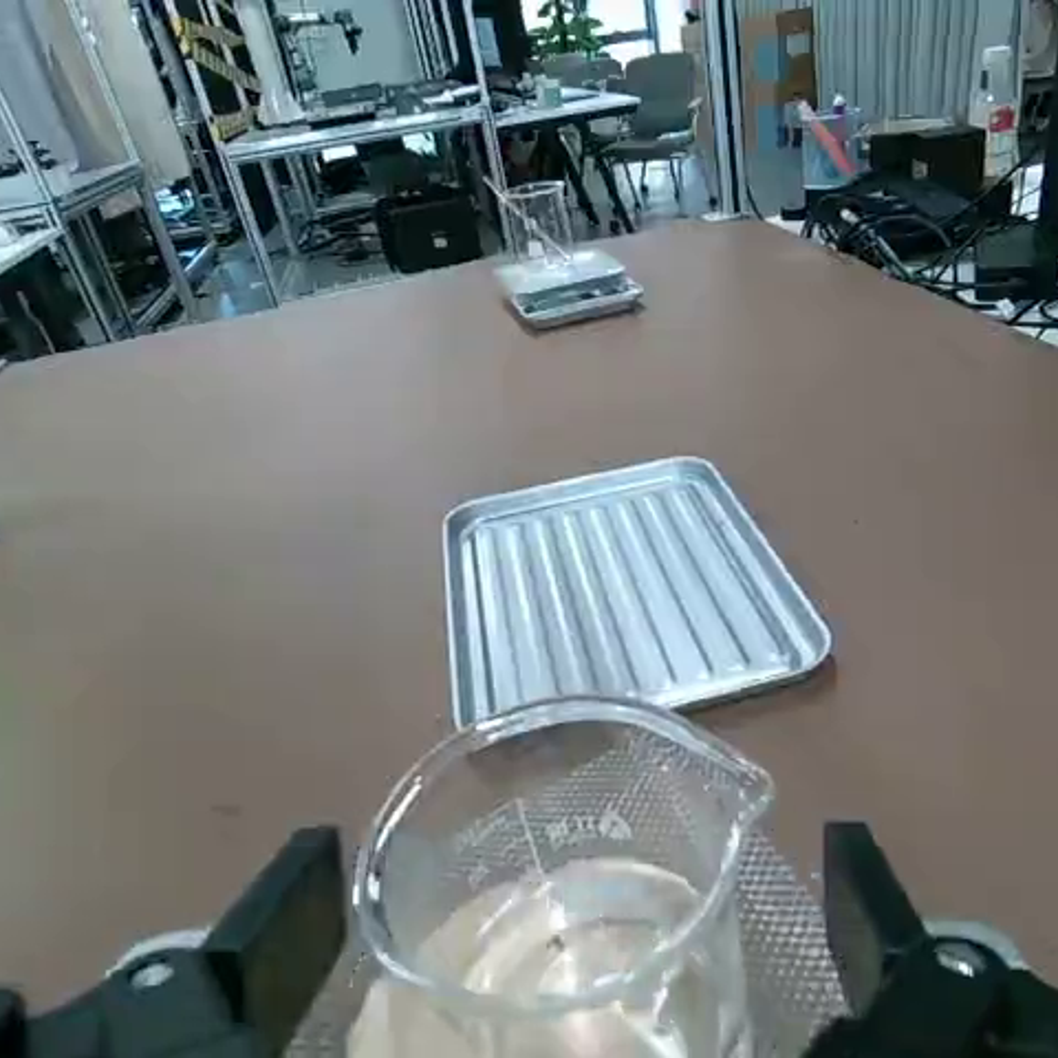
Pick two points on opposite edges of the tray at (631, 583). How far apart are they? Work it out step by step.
Real size ~ 20.5 cm
Opposite edges: (449, 601), (789, 575)
Size in pixels = sqrt((789 - 449)**2 + (601 - 575)**2) = 341 px
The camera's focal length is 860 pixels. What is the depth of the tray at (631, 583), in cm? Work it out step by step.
Distance from the camera = focal length * real size / size in pixels = 860 * 20.5 / 341 = 51.7 cm
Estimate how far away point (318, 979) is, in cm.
12.9
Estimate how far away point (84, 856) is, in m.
0.398
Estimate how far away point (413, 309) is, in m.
1.145
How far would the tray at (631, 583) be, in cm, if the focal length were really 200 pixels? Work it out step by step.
Distance from the camera = focal length * real size / size in pixels = 200 * 20.5 / 341 = 12.0 cm
